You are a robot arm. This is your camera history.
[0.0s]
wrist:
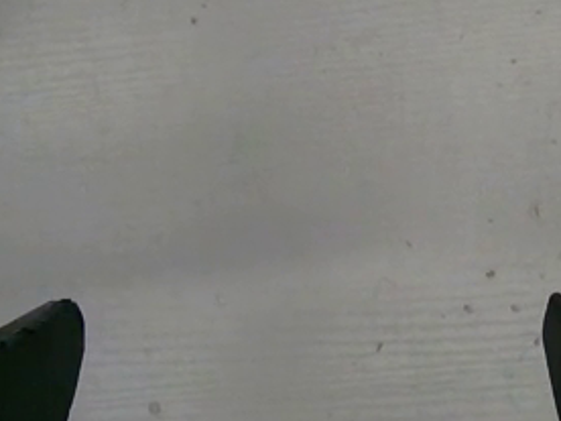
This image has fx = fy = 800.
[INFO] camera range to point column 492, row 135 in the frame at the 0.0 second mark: 29.0 cm
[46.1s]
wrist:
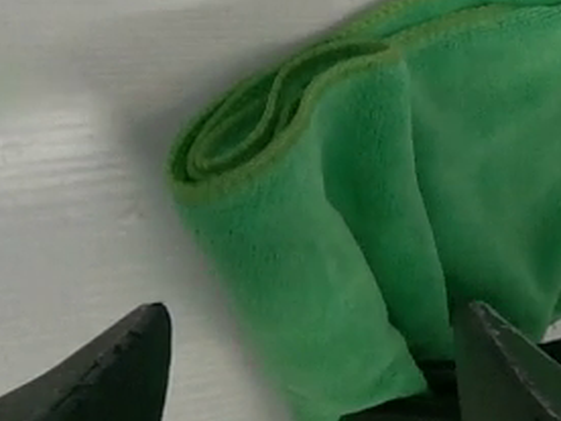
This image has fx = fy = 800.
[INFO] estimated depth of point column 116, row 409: 11.6 cm
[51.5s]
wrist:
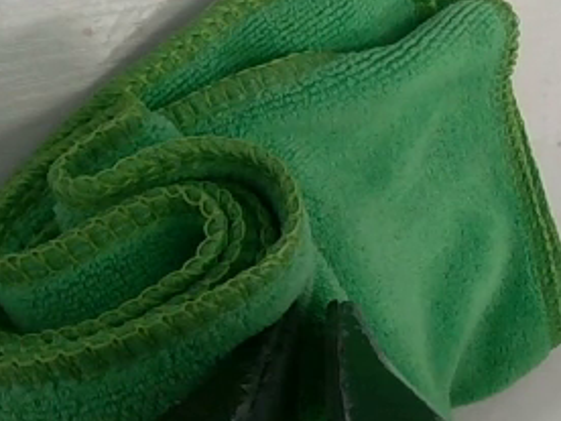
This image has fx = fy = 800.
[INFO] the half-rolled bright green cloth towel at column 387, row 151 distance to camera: 17.7 cm
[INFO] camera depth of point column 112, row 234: 12.8 cm
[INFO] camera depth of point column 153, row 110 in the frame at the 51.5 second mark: 14.9 cm
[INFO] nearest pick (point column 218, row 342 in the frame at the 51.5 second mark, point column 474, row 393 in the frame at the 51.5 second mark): point column 218, row 342 in the frame at the 51.5 second mark
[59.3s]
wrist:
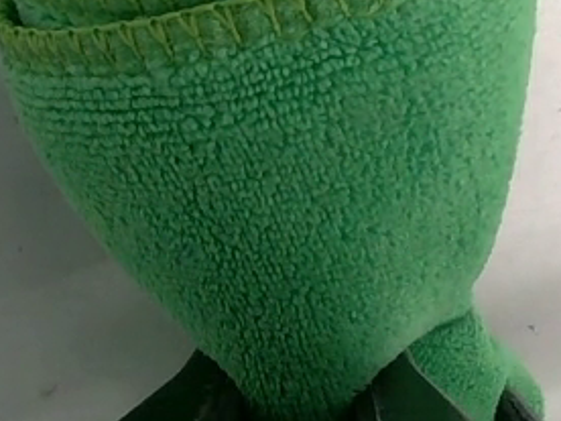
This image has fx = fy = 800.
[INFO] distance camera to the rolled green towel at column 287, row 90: 8.1 cm
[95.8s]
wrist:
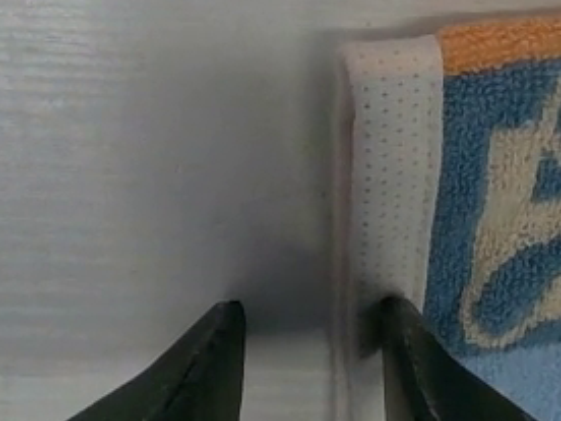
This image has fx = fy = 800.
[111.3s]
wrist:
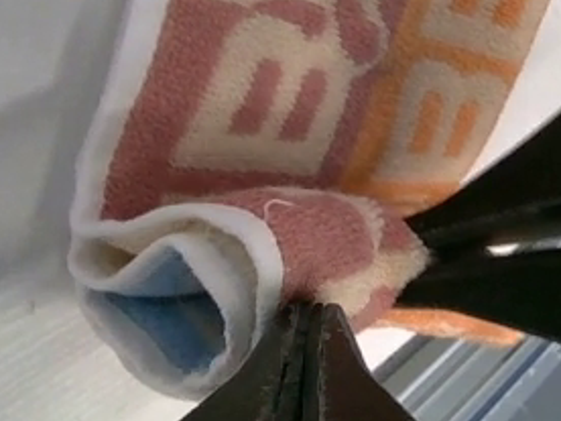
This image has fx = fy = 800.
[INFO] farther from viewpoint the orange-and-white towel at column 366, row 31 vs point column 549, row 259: the orange-and-white towel at column 366, row 31
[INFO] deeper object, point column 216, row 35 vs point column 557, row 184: point column 216, row 35
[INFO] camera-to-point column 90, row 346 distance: 18.7 cm
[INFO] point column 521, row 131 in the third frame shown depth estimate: 20.1 cm
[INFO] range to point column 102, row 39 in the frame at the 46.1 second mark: 21.5 cm
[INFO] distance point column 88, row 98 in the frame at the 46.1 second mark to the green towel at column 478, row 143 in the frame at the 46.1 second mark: 12.8 cm
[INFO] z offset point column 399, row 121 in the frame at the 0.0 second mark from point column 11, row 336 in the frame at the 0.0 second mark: 16.4 cm
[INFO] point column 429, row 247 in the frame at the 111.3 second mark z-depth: 17.3 cm
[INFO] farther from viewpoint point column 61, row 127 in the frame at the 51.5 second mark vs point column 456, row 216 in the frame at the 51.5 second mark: point column 456, row 216 in the frame at the 51.5 second mark
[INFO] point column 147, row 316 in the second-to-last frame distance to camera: 15.0 cm
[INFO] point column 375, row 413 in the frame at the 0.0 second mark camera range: 29.9 cm
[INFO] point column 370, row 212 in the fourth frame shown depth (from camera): 9.1 cm
